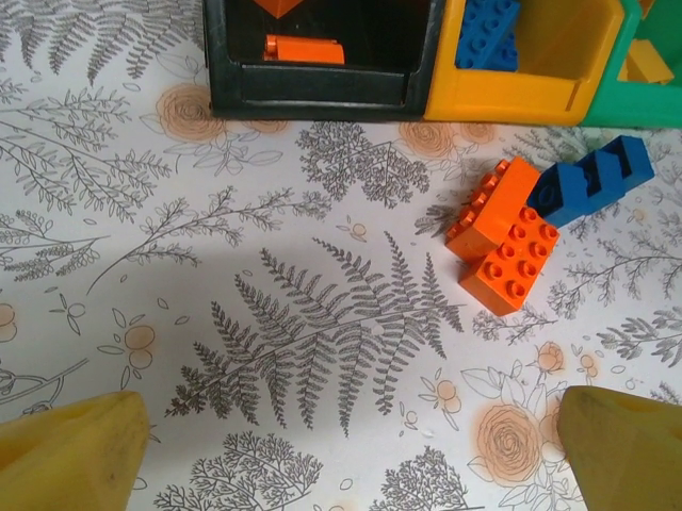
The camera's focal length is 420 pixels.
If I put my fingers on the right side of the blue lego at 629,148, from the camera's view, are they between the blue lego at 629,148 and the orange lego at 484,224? No
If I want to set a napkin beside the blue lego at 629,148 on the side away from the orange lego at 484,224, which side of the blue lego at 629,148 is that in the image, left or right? Right
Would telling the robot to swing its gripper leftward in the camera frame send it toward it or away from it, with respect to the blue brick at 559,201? Away from it
